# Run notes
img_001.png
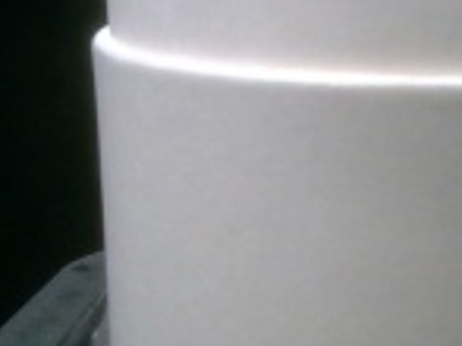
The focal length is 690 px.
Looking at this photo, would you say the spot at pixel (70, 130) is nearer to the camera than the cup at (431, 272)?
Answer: no
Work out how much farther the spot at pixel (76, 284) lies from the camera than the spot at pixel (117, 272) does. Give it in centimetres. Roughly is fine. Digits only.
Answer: 2
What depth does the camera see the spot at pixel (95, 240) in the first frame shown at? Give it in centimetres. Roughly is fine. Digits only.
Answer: 148
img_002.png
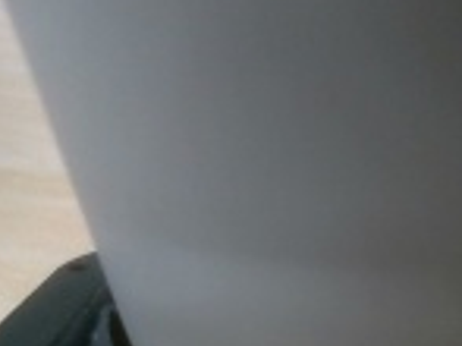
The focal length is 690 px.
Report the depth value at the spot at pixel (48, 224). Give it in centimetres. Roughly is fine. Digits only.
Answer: 19
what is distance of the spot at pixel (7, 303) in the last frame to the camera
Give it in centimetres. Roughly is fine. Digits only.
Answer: 17
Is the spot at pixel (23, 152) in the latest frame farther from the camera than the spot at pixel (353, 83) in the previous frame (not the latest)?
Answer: yes
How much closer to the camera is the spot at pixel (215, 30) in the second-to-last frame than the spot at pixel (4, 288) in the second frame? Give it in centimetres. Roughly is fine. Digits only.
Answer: 12
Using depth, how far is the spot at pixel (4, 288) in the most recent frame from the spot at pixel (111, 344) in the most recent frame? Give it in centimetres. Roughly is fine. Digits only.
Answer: 11
